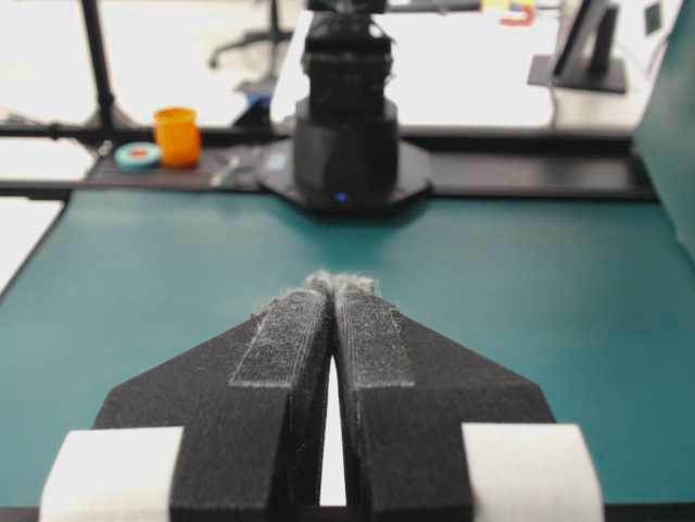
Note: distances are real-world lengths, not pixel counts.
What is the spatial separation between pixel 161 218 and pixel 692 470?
1.871ft

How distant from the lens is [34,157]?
0.935 meters

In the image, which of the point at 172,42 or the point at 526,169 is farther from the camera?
the point at 172,42

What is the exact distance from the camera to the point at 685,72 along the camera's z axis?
2.450 feet

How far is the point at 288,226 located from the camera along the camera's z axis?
0.766 m

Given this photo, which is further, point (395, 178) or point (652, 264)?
point (395, 178)

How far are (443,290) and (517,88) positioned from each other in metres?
0.620

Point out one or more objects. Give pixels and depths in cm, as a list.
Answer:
- orange cup (176, 133): 88.2 cm

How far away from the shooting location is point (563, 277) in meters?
0.675

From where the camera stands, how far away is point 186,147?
2.941ft

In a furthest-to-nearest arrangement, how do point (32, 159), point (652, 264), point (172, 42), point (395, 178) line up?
point (172, 42)
point (32, 159)
point (395, 178)
point (652, 264)

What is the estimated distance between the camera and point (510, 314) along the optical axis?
62.5cm

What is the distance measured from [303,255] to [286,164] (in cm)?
19.6

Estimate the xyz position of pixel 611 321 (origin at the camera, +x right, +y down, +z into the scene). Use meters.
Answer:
(0.235, 0.044, 0.616)

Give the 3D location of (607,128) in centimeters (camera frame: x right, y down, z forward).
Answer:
(36.6, -19.7, 97.7)

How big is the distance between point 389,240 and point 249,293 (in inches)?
6.57

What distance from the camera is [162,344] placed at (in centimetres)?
59.3

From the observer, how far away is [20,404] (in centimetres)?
53.2
